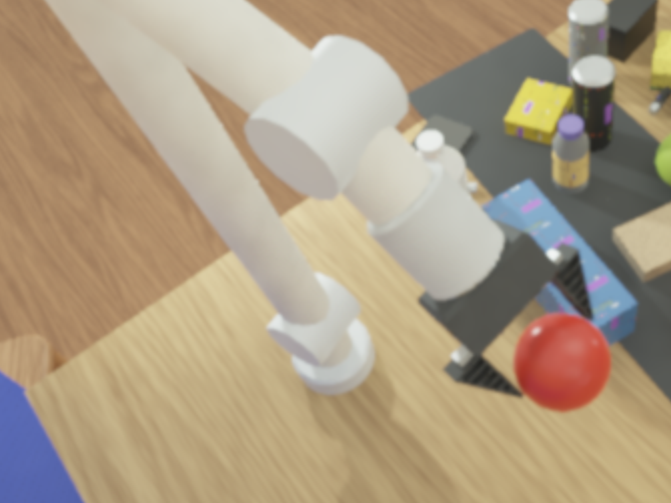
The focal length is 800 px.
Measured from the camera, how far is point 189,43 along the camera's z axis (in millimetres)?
500

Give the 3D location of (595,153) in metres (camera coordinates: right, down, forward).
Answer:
(0.357, -0.135, 1.054)

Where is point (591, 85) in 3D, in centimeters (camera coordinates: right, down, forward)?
(31.7, -20.7, 95.2)

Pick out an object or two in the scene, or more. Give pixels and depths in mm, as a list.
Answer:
- can (595,99): 968 mm

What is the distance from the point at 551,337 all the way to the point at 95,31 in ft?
1.246

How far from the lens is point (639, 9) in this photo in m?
1.105

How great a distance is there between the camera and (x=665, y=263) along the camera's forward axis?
2.989 feet

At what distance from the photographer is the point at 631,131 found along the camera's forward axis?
1.060 m

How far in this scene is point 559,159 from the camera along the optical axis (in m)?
0.981

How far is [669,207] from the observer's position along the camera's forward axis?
950 millimetres

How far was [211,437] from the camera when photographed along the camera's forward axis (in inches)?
38.07

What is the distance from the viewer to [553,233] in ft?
3.022
